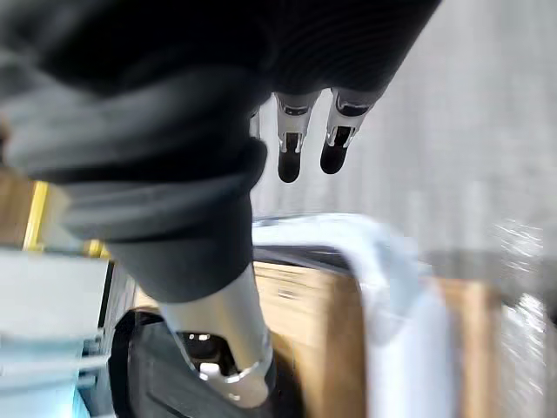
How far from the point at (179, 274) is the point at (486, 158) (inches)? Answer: 22.3 in
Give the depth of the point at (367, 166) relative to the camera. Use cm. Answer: 62.3 cm
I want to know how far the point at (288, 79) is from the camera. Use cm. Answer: 7.2 cm
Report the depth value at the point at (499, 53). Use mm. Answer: 465 mm
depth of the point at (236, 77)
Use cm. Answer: 5.0 cm
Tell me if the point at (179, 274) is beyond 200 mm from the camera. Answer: No
